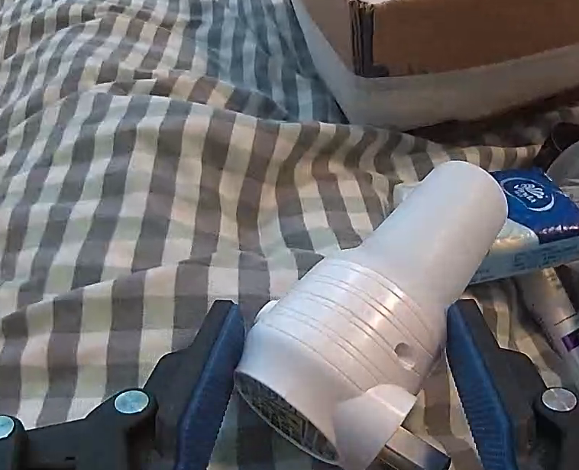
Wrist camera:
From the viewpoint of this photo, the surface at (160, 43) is 10.5 inches away.
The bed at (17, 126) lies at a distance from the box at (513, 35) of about 9.7 inches.
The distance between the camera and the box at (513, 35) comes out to 7.7 inches.
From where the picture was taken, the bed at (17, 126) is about 7.7 inches away.
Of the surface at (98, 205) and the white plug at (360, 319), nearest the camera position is the white plug at (360, 319).
